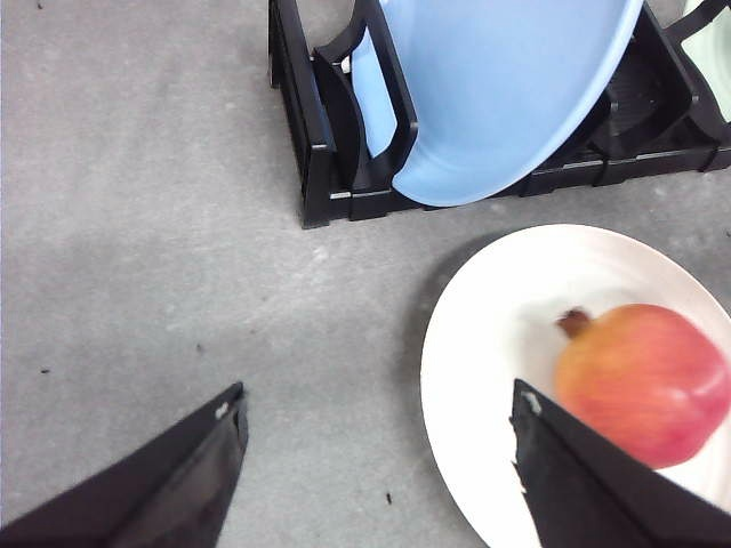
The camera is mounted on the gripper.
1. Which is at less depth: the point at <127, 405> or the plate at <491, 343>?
the point at <127, 405>
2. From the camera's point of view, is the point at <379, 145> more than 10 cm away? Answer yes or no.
yes
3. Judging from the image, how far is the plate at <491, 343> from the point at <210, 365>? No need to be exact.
about 16 cm
